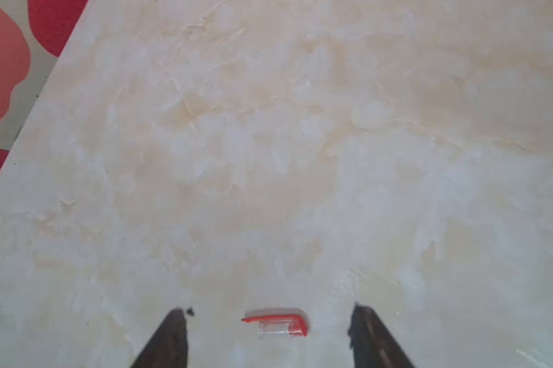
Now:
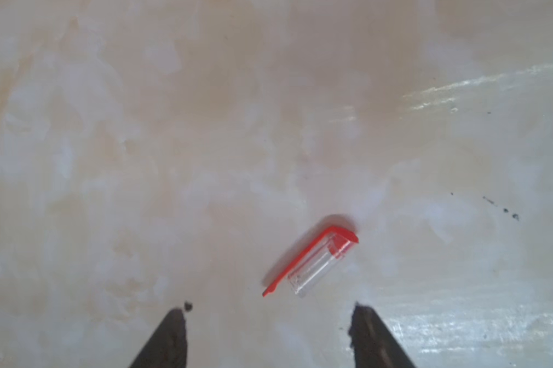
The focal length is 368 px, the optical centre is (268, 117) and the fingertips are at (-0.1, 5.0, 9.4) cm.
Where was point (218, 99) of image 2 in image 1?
[290, 205]
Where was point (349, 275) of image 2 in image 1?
[290, 350]
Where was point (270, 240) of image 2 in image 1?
[264, 295]
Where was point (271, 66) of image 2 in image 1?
[325, 211]
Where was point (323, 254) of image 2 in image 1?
[284, 326]
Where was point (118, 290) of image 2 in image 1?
[176, 251]
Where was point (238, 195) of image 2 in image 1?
[266, 258]
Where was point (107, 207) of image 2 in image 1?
[202, 206]
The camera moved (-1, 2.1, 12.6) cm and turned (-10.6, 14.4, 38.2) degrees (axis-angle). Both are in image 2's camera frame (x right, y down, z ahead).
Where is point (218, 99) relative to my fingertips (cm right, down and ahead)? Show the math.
In image 1: (290, 205)
Lens distortion: small, but non-square pixels can throw off triangulation
Estimated depth ≈ 17.3 cm
Right of the camera = (x - centre x) · depth / focal length = (218 - 268) · 17.3 / 368 = -2.4 cm
Down from the camera = (y - centre y) · depth / focal length = (99 - 117) · 17.3 / 368 = -0.8 cm
From the fingertips = (right, down, depth) - fingertips = (-2.4, -0.8, 17.3) - (-0.1, 5.0, 9.4) = (-2.3, -5.8, 7.9) cm
Between the fingers? no
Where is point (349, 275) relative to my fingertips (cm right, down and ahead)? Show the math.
In image 1: (290, 350)
Lens distortion: small, but non-square pixels can throw off triangulation
Estimated depth ≈ 16.4 cm
Right of the camera ≈ 3.6 cm
Down from the camera ≈ 6.6 cm
From the fingertips = (right, down, depth) - fingertips = (3.6, 6.6, 16.4) - (-0.1, 5.0, 9.4) = (3.7, 1.6, 7.0) cm
Between the fingers? no
